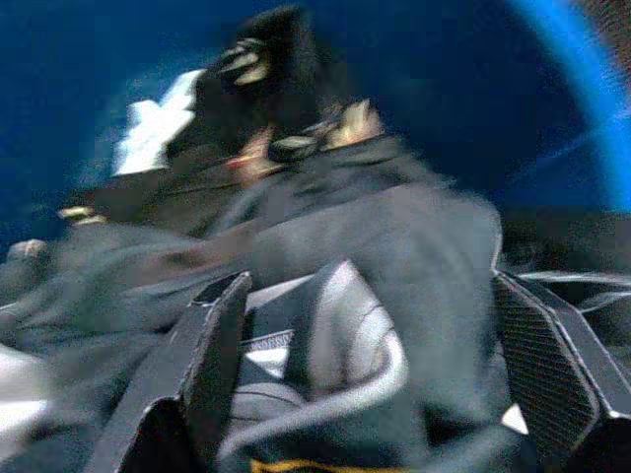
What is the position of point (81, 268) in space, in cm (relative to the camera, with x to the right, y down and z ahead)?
(-10.2, 1.4, 17.2)

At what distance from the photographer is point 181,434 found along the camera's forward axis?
0.07m

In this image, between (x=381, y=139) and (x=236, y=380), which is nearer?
(x=236, y=380)

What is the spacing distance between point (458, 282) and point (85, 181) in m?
0.24

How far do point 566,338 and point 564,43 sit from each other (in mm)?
147

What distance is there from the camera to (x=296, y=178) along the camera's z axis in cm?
21.3

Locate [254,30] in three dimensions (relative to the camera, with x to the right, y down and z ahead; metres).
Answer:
(-0.031, -0.101, 0.196)

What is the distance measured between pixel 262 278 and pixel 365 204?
41 mm

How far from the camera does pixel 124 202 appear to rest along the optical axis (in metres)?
0.23

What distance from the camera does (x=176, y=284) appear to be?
165 millimetres

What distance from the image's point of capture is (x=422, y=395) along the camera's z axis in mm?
85

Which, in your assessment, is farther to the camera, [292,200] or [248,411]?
[292,200]

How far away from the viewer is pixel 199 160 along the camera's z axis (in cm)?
23.5

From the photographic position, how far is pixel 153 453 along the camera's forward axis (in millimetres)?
65

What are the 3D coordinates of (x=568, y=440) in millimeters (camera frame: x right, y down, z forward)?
(45, 37, 73)

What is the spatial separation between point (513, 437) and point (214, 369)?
0.207ft

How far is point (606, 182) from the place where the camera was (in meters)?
0.16

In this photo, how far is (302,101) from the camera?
19.7 centimetres

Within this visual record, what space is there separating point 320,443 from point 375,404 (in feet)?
0.04

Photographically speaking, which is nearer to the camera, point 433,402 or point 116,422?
point 116,422

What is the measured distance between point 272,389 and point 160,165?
0.18 metres

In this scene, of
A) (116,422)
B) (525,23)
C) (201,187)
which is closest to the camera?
(116,422)

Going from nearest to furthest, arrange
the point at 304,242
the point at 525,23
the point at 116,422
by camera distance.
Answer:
the point at 116,422 < the point at 304,242 < the point at 525,23
